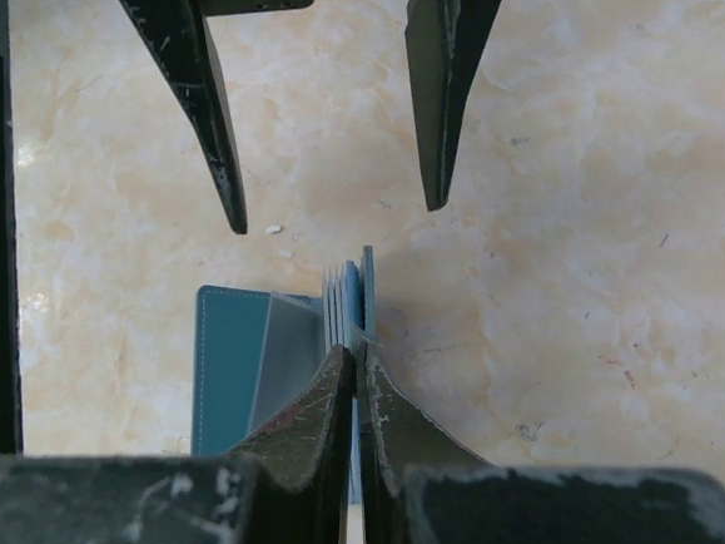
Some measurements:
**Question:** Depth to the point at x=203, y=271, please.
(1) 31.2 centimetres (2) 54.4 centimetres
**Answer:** 1

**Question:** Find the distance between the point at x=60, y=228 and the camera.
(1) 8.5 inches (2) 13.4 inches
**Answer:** 2

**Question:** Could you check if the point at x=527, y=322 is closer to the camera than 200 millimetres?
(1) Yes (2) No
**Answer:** 2

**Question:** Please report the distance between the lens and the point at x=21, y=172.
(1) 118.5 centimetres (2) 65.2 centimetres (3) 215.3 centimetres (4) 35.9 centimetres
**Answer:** 4

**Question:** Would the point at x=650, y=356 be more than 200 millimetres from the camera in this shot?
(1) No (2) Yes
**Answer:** 2

